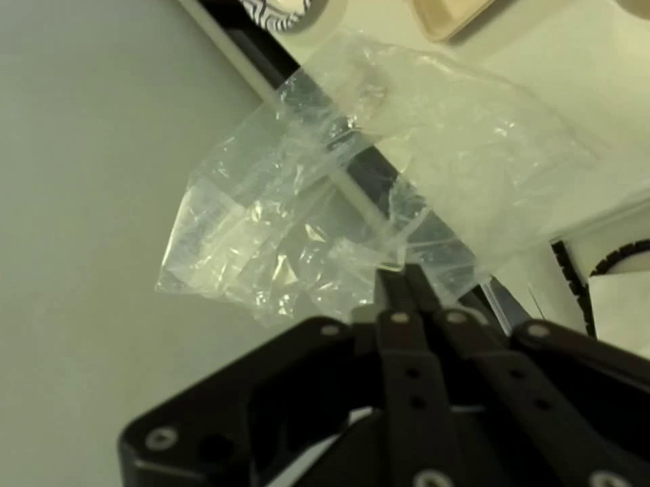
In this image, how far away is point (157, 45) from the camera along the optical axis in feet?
2.484

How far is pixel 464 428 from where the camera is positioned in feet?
0.298

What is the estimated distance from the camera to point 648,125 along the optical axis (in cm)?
41.8

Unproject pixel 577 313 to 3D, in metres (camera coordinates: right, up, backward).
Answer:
(0.234, -0.065, -0.472)

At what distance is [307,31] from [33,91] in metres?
0.364

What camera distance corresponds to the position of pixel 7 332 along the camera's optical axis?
501 mm

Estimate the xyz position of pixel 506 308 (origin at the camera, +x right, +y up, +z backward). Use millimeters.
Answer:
(184, -67, -514)

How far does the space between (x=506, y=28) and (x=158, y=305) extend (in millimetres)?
476

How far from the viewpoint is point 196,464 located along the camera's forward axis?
84 millimetres

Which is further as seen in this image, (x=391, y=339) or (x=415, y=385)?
(x=391, y=339)

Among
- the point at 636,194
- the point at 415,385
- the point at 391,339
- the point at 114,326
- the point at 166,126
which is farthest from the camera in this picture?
the point at 166,126

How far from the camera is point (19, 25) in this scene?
0.655 m

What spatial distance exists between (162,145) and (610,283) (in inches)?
21.98

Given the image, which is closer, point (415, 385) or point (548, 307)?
point (415, 385)

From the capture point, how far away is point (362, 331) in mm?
130

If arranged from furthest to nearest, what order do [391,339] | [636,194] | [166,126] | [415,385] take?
[166,126], [636,194], [391,339], [415,385]

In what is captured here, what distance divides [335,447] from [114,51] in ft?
2.523

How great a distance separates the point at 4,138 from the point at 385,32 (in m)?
0.469

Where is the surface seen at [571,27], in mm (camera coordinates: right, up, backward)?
(216, 190, -446)

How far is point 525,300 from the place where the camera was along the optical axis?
1.668 feet

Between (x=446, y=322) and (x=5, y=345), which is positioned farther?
(x=5, y=345)

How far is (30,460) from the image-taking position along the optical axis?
1.539 ft

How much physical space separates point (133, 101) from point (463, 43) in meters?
0.449
